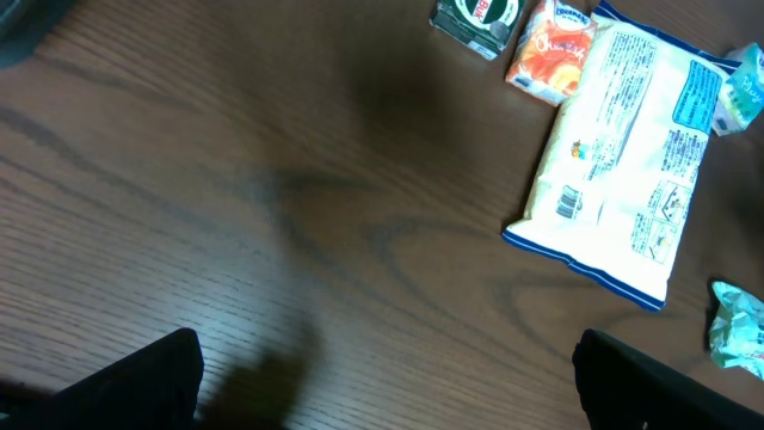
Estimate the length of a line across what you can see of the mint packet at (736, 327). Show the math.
Real size ≈ 7.0 cm
Edges: (736, 287), (736, 366)
Apparent size = 366 - 287 = 79 px
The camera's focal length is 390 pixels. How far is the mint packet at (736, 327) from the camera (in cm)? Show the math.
Distance = focal length * real size / apparent size = 390 * 7.0 / 79 = 34.6 cm
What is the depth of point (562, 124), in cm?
31.0
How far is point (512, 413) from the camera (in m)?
0.310
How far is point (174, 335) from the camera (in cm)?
8.8
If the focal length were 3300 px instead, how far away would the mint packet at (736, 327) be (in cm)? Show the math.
Distance = focal length * real size / apparent size = 3300 * 7.0 / 79 = 292.4 cm
